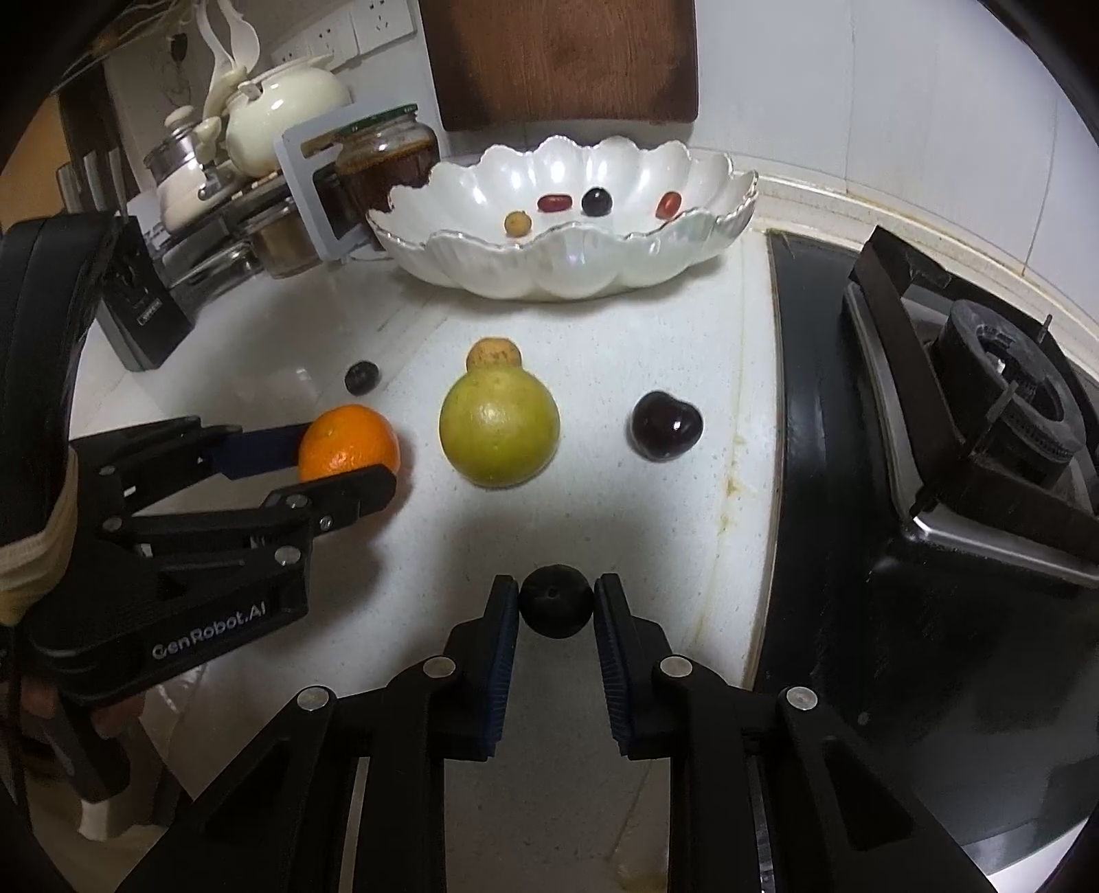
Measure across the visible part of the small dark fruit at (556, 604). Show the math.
True size ≈ 2.2 cm
Opposite edges: (556, 564), (556, 639)
Size in pixels = 639 − 564 = 75 px
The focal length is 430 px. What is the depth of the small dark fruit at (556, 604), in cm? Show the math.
Depth = focal length × true size ÷ size in pixels = 430 × 2.2 ÷ 75 = 12.6 cm
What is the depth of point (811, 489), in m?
0.151
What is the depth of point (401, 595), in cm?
15.2
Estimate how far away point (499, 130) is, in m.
0.353
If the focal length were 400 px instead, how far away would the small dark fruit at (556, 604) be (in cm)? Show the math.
Depth = focal length × true size ÷ size in pixels = 400 × 2.2 ÷ 75 = 11.7 cm
